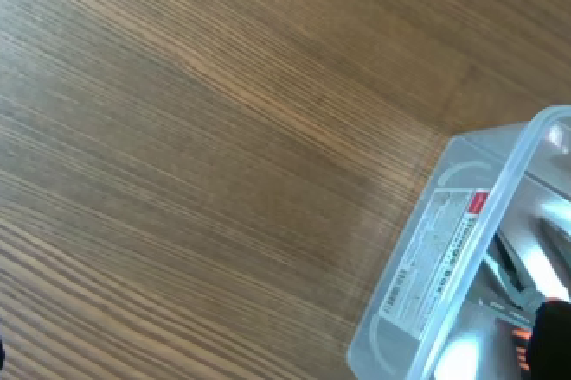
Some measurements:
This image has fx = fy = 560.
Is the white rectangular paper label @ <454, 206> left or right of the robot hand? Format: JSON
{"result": "right"}
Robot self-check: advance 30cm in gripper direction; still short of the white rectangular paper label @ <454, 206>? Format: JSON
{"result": false}
